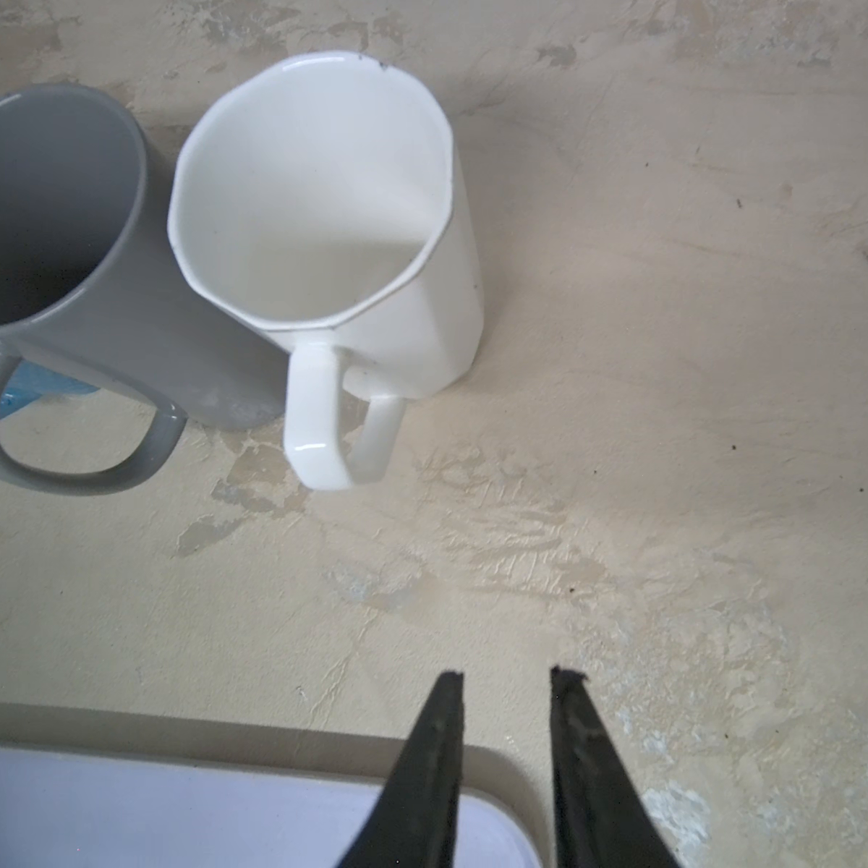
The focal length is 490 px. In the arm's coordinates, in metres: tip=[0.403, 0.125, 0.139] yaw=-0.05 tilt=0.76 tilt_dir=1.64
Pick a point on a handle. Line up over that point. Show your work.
Handle: at (330, 468)
Where the gripper would land: (532, 638)
Error right in the image: about -0.052 m
Error up in the image: about 0.050 m
Image right, in the arm's axes = (cos(yaw), sin(yaw)) = (cos(-0.05), sin(-0.05)) = (0.999, -0.050)
Image up, in the arm's axes = (-sin(yaw), cos(yaw)) = (0.050, 0.999)
Move = error right * image right + error up * image up = -0.052 * (0.999, -0.050) + 0.050 * (0.050, 0.999) = (-0.049, 0.053) m
Goal = tip + move = (0.403, 0.125) + (-0.049, 0.053) = (0.354, 0.178) m
Distance to move = sqrt((-0.049)^2 + 0.053^2) = 0.072 m
Already lined up (within 0.02 m)? 0.072 >= 0.02, so no
